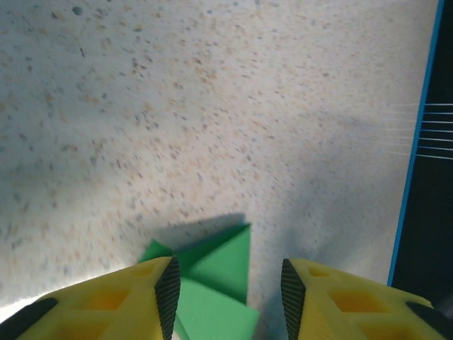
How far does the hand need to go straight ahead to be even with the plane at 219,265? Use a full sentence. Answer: Measured along the approach axis, the fingertips are short of the plane at 219,265 by 56 mm.
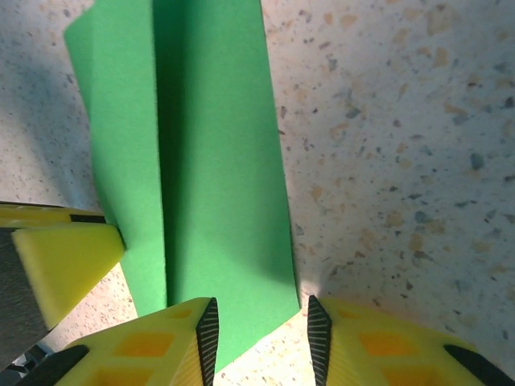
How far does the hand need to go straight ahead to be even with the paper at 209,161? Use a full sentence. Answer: Measured along the approach axis, the fingertips are short of the paper at 209,161 by 28 mm.
